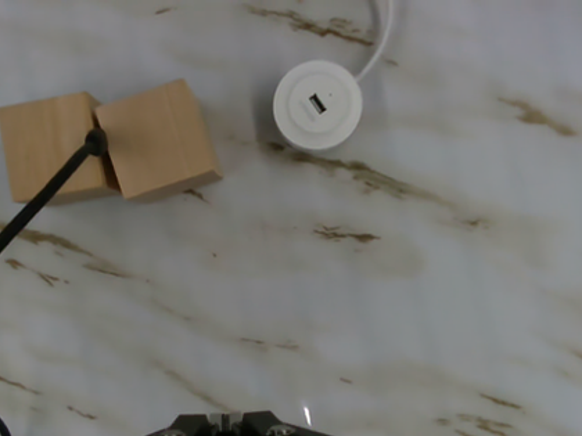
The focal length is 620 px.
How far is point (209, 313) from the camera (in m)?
0.45
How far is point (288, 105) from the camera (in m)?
0.42
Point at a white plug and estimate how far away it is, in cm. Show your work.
Location: (318, 98)
Endpoints: (304, 64), (332, 147)
Size in the image = √((332 − 304)² + (147 − 64)²) = 88 px
Physical size ≈ 5.9 cm
Distance from the camera = focal length × physical size ÷ size in the image = 620 × 5.9 ÷ 88 = 41.6 cm
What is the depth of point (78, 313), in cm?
45.9
